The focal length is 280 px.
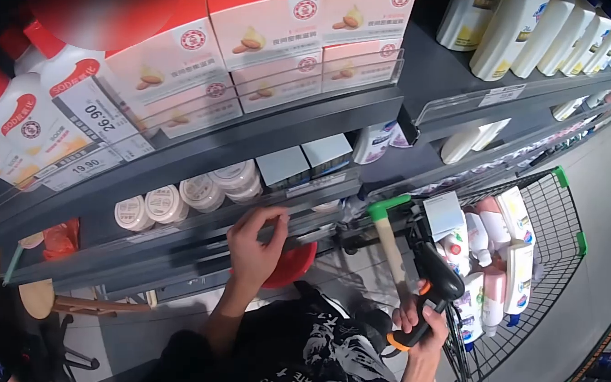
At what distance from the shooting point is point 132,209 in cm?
40.5

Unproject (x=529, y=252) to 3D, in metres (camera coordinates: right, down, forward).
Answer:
(0.629, 0.176, 0.581)

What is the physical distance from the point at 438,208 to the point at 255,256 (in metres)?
0.347

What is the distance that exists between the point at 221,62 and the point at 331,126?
0.369 ft

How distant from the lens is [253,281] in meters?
0.357

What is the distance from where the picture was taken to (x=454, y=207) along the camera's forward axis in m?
0.482

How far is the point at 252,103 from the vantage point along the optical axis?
214 millimetres

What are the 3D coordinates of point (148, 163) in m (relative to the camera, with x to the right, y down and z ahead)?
(-0.137, -0.023, 0.216)

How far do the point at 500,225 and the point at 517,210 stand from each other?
81 mm

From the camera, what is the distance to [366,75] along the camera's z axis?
223 millimetres

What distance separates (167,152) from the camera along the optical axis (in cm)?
22.0

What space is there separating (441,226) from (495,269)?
1.284 ft

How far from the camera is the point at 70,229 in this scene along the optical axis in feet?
1.349

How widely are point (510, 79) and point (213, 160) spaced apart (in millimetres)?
506

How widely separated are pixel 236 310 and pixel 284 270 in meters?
0.825

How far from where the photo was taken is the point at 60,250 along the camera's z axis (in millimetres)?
378

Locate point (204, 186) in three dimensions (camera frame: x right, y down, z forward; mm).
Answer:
(-158, -6, 419)

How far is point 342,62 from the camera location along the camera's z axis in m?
0.200
